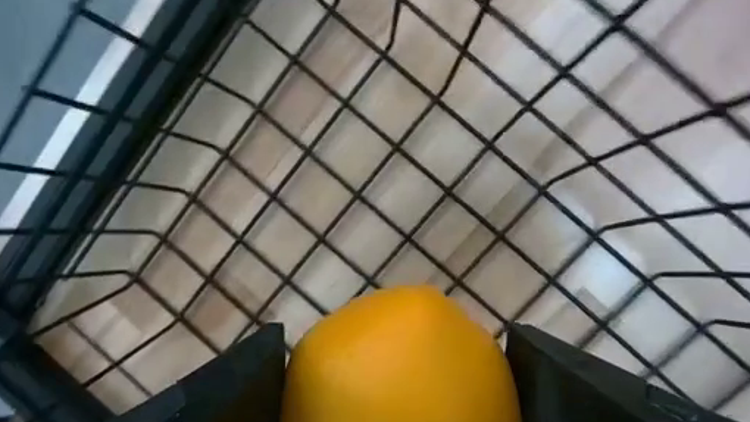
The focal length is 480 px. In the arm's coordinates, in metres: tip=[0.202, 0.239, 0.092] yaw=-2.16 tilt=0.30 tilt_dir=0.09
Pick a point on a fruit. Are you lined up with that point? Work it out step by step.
Fruit: pixel (397, 396)
Going straight down, the gripper lands at: (398, 343)
Gap right in the image ≈ 0.003 m
Gap up in the image ≈ -0.003 m
Image right, in the arm's axes = (cos(yaw), sin(yaw)) = (cos(-2.16), sin(-2.16)) = (-0.556, -0.831)
Image up, in the arm's axes = (-sin(yaw), cos(yaw)) = (0.831, -0.556)
Move = gap right × image right + gap up × image up = 0.003 × (-0.556, -0.831) + (-0.003) × (0.831, -0.556) = (-0.004, -0.001) m
Target = tip + move = (0.202, 0.239) + (-0.004, -0.001) = (0.198, 0.238) m
Length of the move = √((-0.004)² + (-0.001)²) = 0.004 m
Lined up (within 0.02 m)? 0.004 < 0.02, so yes
